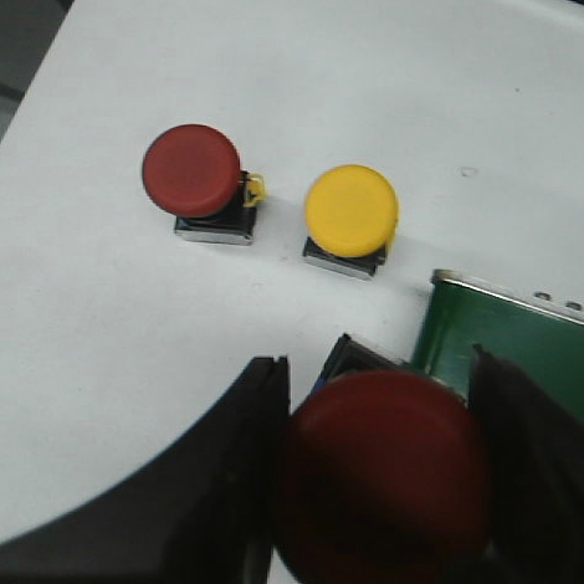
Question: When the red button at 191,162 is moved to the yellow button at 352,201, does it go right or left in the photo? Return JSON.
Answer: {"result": "right"}

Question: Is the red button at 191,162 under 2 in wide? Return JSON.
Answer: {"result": true}

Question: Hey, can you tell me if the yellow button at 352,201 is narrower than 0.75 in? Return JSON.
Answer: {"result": false}

